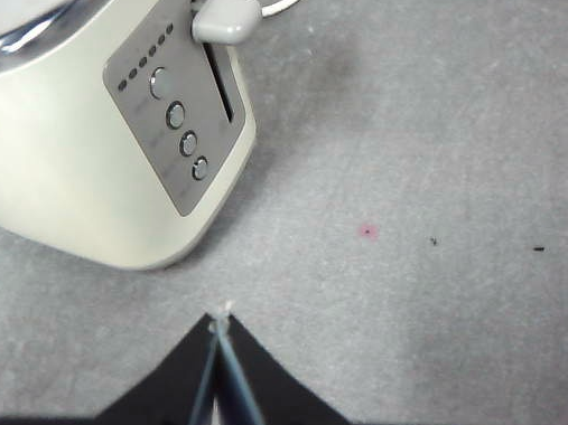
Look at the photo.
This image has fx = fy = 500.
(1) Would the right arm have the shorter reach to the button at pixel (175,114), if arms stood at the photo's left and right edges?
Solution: No
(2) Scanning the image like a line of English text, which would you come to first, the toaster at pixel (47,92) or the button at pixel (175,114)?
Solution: The toaster
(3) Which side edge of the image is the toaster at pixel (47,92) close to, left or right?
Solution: Left
